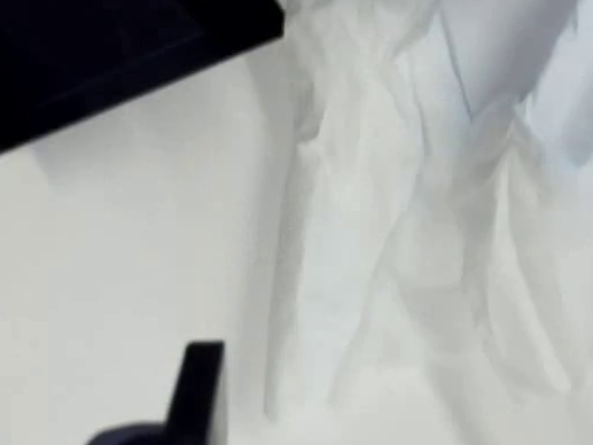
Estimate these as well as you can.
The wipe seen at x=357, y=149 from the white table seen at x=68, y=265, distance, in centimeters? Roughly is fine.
13
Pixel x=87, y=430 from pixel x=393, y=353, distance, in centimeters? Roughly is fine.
14
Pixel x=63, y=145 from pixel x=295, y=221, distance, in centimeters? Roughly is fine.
10
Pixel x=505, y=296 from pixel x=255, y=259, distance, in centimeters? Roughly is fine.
11
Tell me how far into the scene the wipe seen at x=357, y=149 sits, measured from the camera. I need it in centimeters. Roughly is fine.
35
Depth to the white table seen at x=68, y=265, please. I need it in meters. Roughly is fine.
0.36
